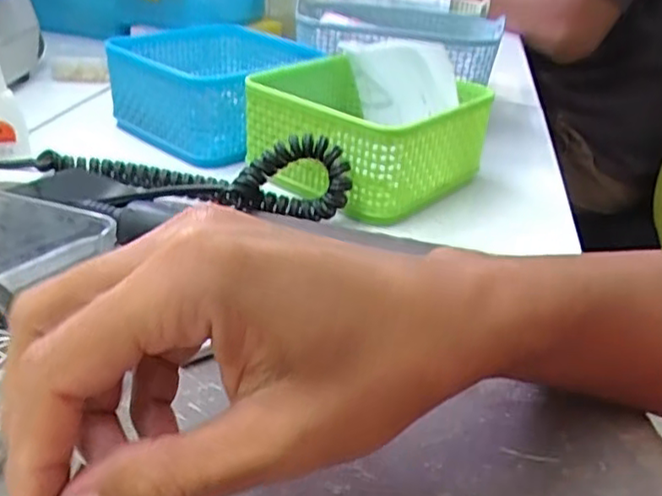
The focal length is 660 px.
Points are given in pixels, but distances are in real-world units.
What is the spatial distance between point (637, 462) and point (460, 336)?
0.362ft

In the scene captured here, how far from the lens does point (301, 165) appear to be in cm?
42.1

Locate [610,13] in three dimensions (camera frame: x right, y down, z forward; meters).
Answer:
(0.365, -0.305, 0.857)

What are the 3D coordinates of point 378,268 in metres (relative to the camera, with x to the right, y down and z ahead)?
(0.013, 0.006, 0.183)

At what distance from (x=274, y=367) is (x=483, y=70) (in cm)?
39.9

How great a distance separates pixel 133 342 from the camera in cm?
16.0

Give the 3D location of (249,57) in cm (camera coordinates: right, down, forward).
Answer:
(-6.9, -16.2, 56.5)

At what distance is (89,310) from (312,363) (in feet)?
0.181

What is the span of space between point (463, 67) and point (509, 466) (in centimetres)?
35.6

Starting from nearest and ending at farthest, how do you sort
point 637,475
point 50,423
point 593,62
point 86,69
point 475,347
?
1. point 50,423
2. point 475,347
3. point 637,475
4. point 86,69
5. point 593,62

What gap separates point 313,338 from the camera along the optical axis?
0.548 ft

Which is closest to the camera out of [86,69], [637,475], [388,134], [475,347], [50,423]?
[50,423]

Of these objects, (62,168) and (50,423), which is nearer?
(50,423)

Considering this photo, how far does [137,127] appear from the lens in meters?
0.492

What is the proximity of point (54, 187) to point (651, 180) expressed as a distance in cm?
108.3

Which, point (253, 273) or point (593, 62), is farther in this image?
point (593, 62)

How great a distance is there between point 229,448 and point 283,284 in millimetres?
43

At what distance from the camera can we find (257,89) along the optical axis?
42.1 centimetres

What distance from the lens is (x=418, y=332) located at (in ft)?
0.596

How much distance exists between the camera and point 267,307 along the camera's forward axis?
0.163 m

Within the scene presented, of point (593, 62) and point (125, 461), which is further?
point (593, 62)

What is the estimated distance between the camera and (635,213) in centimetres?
119.0

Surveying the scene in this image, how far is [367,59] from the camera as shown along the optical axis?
47.3 cm
